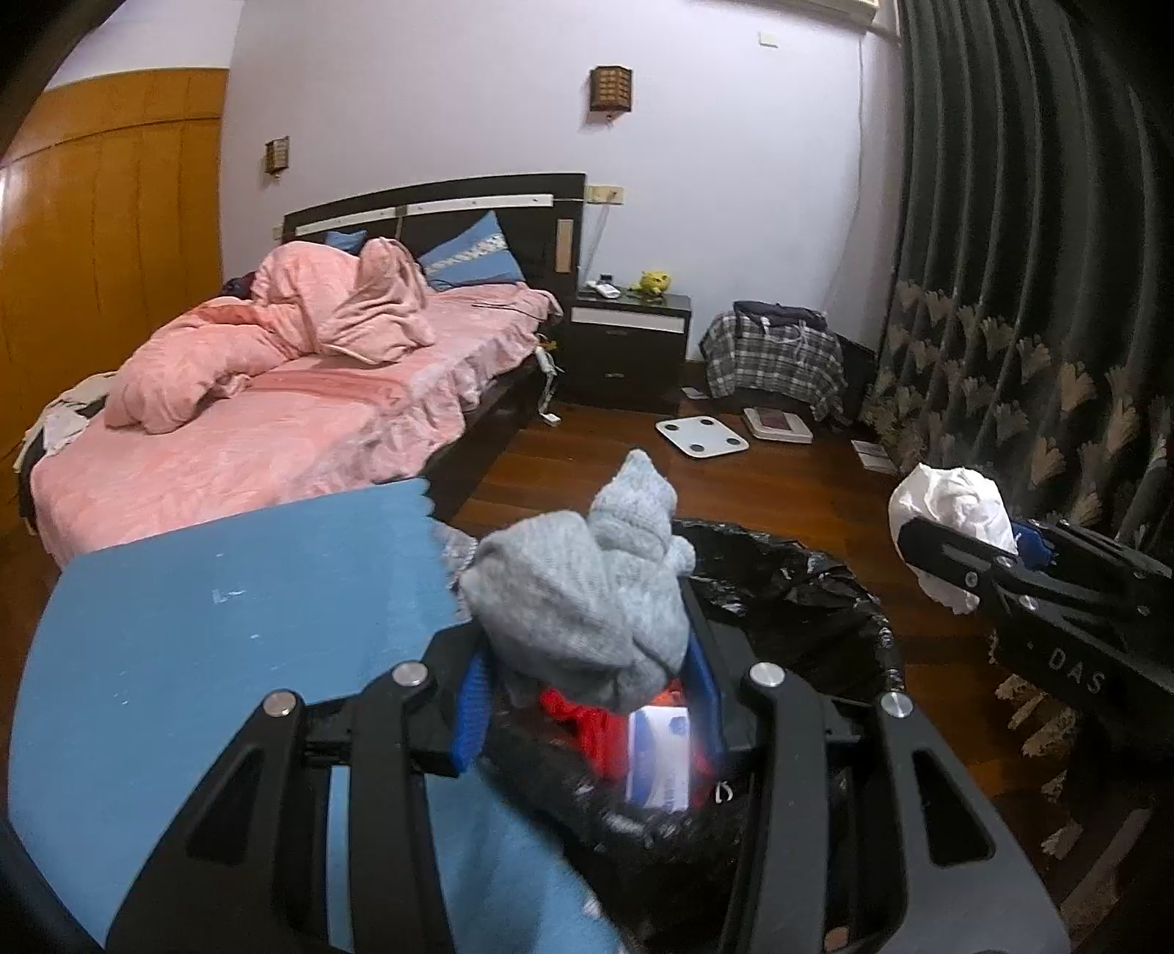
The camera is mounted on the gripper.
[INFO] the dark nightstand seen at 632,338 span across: 52.6cm
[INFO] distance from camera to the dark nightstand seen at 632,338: 175.5cm
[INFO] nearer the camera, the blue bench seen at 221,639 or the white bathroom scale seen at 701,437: The blue bench
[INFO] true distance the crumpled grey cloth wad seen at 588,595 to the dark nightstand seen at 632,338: 178.4cm
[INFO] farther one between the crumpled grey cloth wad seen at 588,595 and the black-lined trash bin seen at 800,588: The black-lined trash bin
